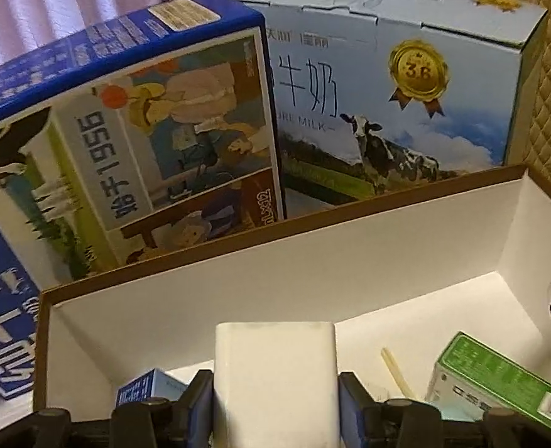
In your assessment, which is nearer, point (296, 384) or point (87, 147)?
point (296, 384)

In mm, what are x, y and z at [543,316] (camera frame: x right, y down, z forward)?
(212, 69, 322)

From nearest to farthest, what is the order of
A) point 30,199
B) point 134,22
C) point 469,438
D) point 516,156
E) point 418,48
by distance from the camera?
1. point 469,438
2. point 30,199
3. point 134,22
4. point 418,48
5. point 516,156

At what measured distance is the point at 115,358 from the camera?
31.6cm

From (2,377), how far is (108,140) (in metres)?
0.219

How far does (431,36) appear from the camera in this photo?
289 millimetres

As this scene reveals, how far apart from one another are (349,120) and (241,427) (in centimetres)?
30.3

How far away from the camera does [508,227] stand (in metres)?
0.343

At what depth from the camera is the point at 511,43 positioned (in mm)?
256

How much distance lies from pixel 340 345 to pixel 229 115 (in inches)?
7.43

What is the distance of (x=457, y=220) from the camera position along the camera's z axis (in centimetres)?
31.9

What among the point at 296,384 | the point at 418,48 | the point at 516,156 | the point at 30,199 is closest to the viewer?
the point at 296,384

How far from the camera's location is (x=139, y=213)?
294 millimetres

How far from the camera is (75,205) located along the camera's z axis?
10.56 inches

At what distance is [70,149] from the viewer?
0.807 ft

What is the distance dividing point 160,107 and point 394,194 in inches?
5.97

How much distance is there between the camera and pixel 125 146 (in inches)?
10.33

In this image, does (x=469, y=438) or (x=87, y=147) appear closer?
(x=469, y=438)

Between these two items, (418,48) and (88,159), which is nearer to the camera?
(88,159)

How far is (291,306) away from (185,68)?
0.178 meters

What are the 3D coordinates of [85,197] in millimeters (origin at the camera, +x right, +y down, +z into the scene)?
(-115, -18, 269)

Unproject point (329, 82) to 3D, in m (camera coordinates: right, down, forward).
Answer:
(0.044, -0.117, 0.372)

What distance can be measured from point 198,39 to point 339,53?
5.54 inches
